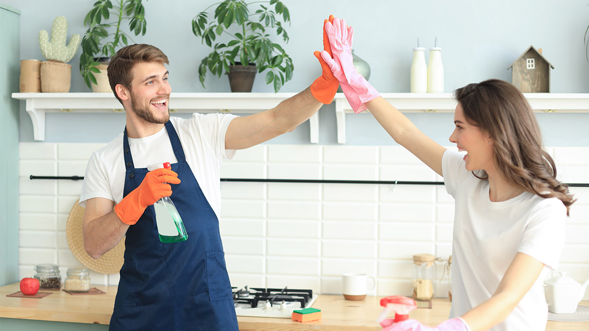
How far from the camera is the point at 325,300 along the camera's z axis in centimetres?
239

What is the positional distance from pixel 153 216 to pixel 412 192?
4.19 ft

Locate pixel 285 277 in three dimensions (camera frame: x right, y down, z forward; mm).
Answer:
(-41, 546, 2545)

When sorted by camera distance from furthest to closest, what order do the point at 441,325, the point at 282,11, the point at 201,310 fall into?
the point at 282,11
the point at 201,310
the point at 441,325

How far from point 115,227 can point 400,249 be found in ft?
4.51

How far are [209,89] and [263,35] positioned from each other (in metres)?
0.37

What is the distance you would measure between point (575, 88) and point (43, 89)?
8.21ft

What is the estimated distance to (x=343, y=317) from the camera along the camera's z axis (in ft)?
6.88

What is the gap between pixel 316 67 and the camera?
252 cm

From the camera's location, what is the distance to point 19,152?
2715 mm

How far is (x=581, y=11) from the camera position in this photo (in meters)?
2.38

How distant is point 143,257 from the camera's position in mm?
1706

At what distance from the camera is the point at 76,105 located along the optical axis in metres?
2.52

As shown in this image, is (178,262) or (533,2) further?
(533,2)

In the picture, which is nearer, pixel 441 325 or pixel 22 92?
pixel 441 325

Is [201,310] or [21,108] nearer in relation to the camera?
[201,310]

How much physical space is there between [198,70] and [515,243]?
5.73ft

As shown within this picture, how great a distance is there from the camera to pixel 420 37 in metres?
2.46

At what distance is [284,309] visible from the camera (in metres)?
2.15

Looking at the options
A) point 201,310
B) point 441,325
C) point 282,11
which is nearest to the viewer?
point 441,325

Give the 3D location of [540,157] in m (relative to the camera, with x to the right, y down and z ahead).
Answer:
(0.56, -0.02, 1.19)

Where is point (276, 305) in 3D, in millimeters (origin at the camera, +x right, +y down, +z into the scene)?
(-78, 597, 2232)

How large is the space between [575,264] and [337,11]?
1.60 m
